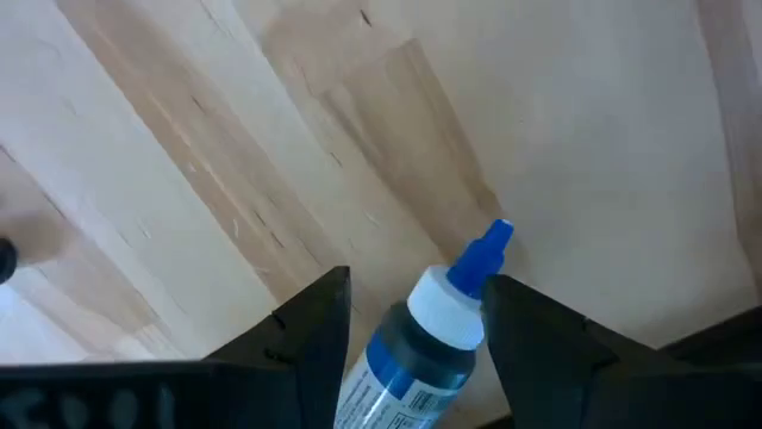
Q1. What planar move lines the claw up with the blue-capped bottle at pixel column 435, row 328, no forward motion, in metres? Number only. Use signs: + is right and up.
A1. (0.006, -0.017)

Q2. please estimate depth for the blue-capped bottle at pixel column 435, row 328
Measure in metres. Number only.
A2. 0.119

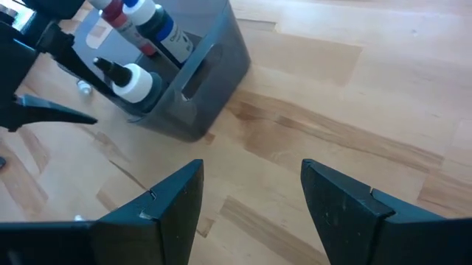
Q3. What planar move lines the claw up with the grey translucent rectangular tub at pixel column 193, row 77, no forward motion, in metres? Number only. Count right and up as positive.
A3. (-0.044, 0.029)

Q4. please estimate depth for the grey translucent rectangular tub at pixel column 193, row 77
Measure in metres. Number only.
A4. 0.189

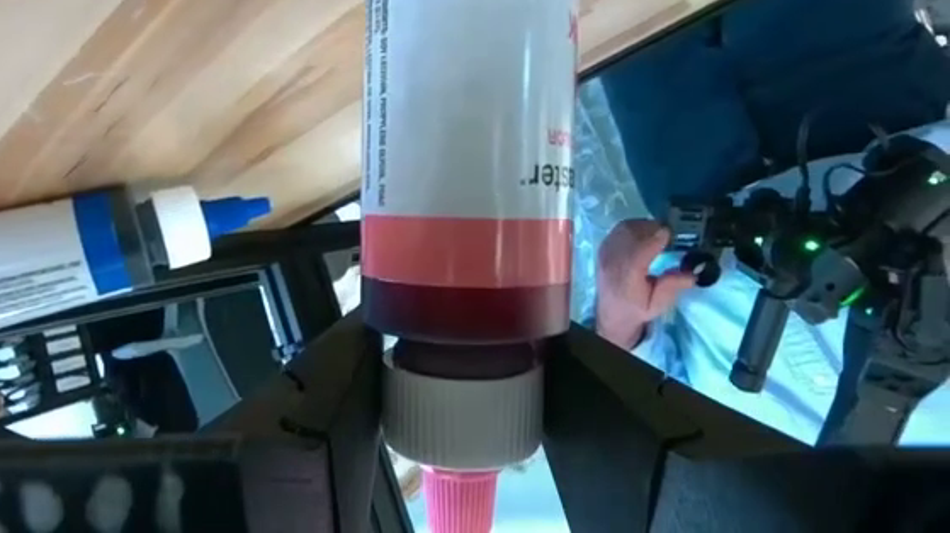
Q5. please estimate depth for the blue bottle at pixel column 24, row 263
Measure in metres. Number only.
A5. 0.159

